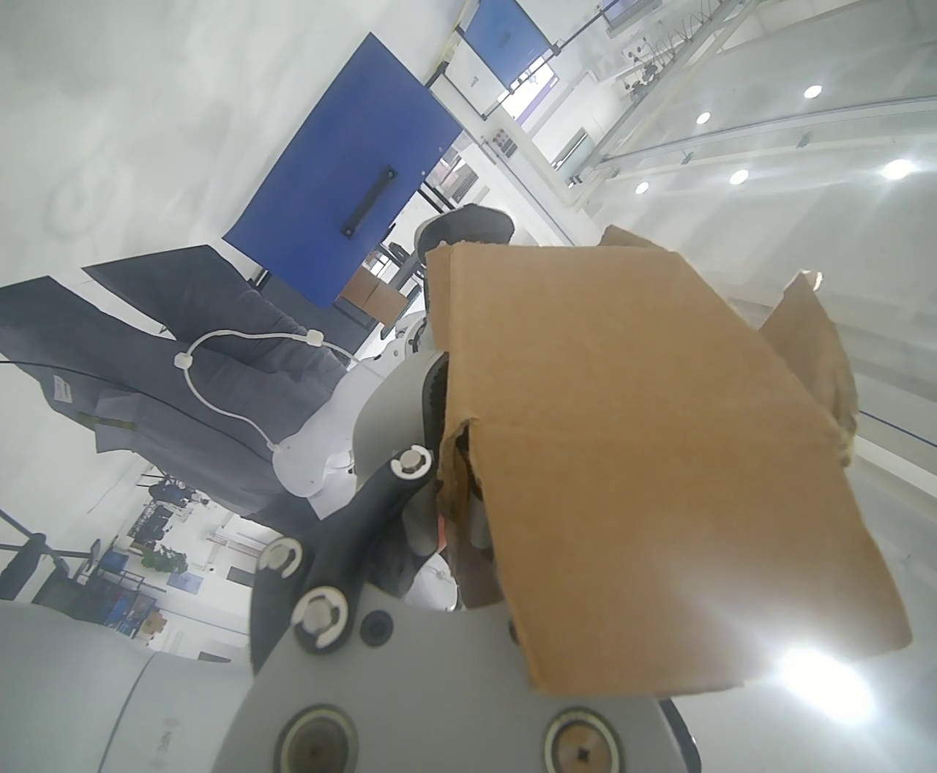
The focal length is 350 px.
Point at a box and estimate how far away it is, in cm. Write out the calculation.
Position in the image: (366, 290)
Edges: (365, 311), (386, 282)
Span in pixels = sqrt((386 - 365)**2 + (311 - 282)**2) = 36 px
Real span ~ 8.4 cm
Distance from the camera = focal length * real span / span in pixels = 350 * 8.4 / 36 = 81.7 cm
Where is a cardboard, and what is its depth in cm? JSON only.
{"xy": [678, 530], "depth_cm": 6.6}
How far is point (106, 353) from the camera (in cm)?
57.2
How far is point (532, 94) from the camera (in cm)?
561.3
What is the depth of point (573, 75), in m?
5.557
